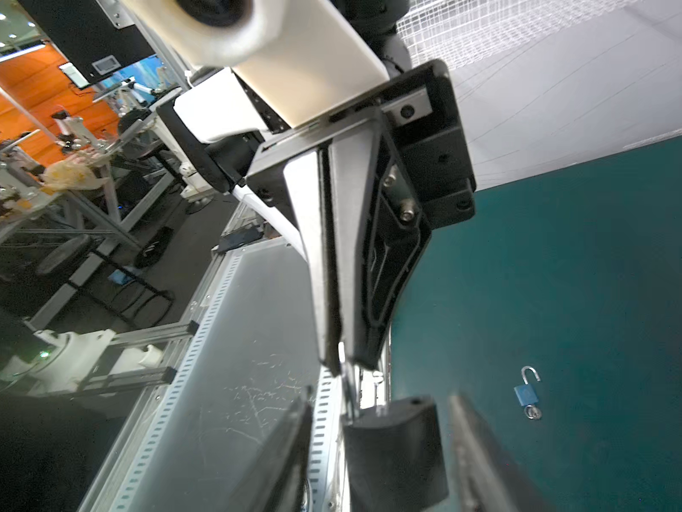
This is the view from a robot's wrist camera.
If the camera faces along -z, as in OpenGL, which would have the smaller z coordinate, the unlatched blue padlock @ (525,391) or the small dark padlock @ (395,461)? The unlatched blue padlock.
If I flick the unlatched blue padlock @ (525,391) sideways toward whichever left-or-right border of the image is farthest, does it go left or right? Left.
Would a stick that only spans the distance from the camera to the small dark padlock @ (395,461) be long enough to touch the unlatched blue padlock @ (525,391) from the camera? No.
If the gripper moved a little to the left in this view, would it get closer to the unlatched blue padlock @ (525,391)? No.
